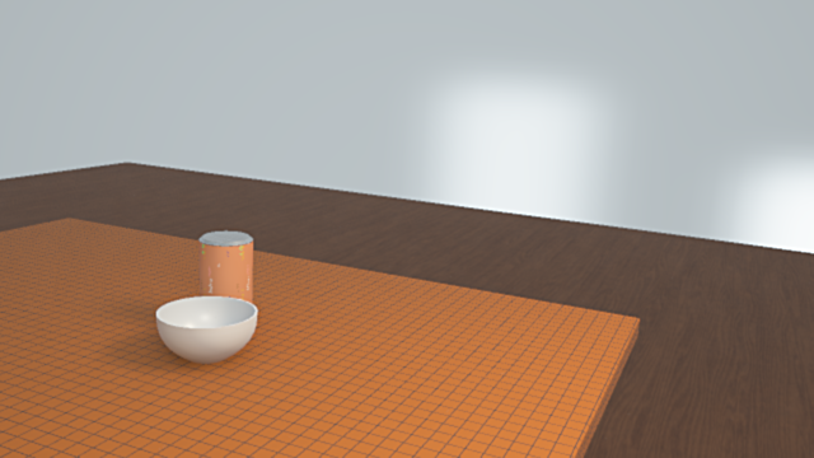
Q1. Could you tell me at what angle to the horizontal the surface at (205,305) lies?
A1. approximately 83°

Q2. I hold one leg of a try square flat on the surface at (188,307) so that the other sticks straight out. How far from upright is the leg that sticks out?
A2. approximately 84°

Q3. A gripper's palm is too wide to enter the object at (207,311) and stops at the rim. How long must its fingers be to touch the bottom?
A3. approximately 5 cm

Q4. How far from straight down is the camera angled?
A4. approximately 77°

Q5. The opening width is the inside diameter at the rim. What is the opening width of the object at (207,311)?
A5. approximately 11 cm

